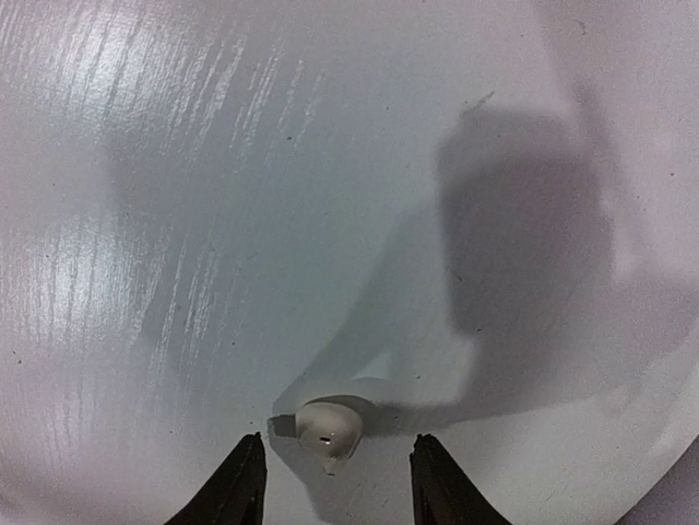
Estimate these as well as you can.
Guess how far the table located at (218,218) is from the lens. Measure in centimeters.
7.5cm
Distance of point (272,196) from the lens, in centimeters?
7.5cm
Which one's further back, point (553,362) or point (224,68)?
Point (553,362)
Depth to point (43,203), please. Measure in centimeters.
6.9cm
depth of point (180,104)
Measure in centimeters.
6.6cm
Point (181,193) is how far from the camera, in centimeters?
7.3cm
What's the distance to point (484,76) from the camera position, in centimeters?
6.9cm
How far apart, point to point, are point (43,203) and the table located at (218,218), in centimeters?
4.6cm
